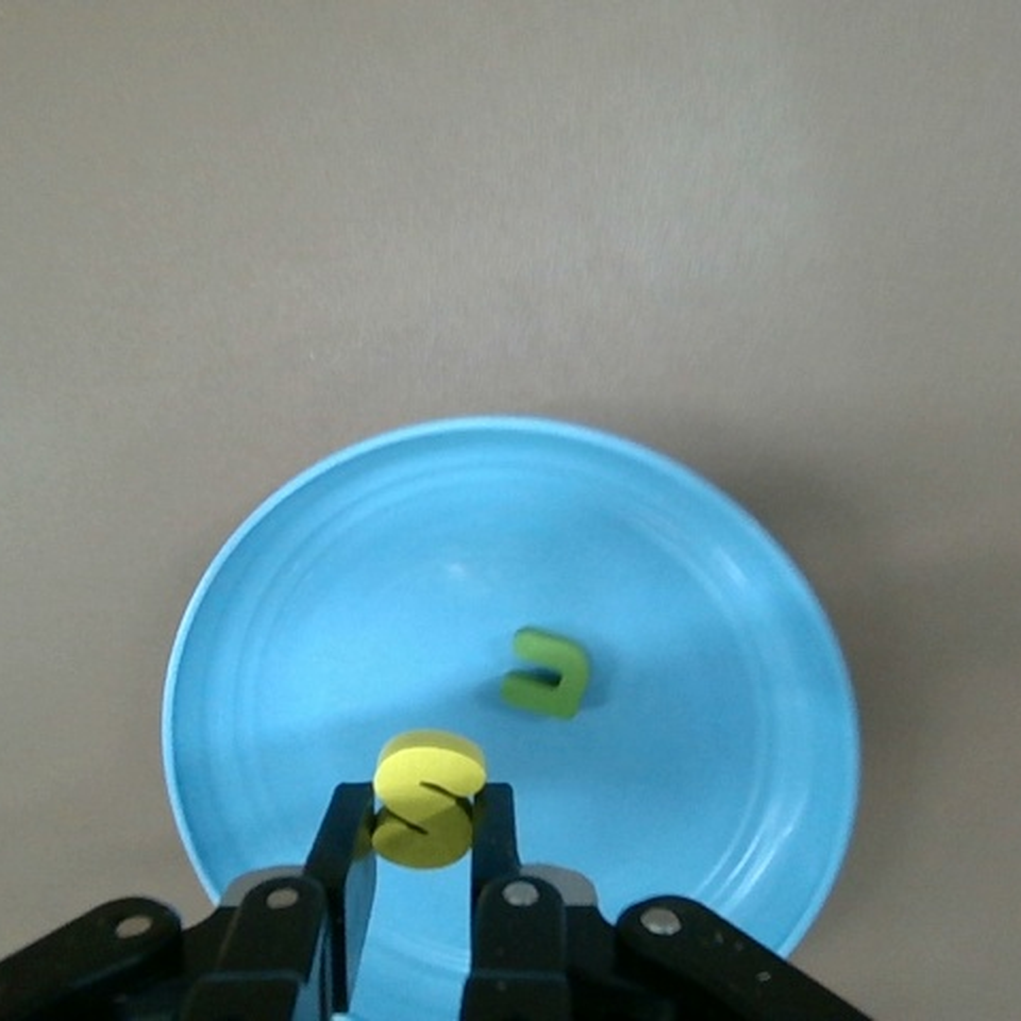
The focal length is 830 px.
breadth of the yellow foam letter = 2 centimetres
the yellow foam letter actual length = 3 centimetres
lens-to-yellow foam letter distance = 15 centimetres
